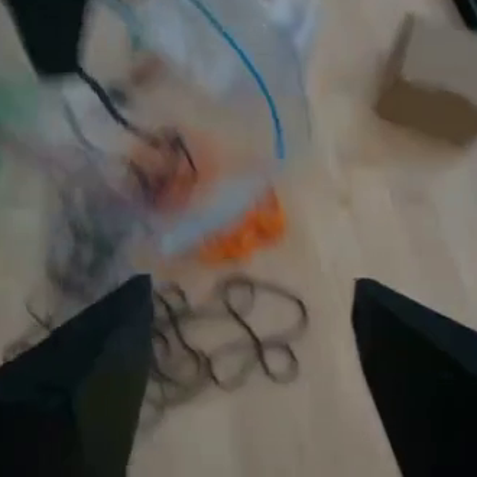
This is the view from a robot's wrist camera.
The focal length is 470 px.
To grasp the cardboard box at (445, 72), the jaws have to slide right.
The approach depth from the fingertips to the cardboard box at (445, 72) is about 37.4 centimetres.
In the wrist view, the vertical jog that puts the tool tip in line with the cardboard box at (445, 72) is 3.0 centimetres up.
